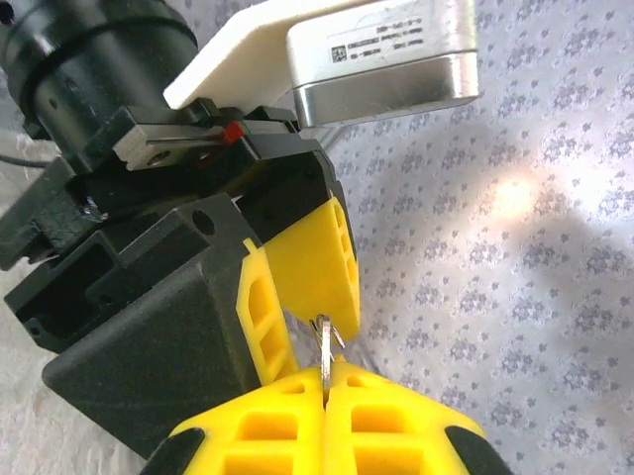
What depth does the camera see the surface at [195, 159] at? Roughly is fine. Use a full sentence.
The distance from the camera to the surface at [195, 159] is 0.11 m.
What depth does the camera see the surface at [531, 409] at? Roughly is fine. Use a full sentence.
The distance from the camera to the surface at [531, 409] is 0.60 m.
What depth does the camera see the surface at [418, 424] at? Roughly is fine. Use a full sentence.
The distance from the camera to the surface at [418, 424] is 0.06 m.
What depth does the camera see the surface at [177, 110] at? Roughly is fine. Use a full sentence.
The distance from the camera to the surface at [177, 110] is 0.10 m.
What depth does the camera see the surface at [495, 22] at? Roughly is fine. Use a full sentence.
The distance from the camera to the surface at [495, 22] is 0.71 m.
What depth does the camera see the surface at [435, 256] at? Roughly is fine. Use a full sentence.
The distance from the camera to the surface at [435, 256] is 0.73 m.
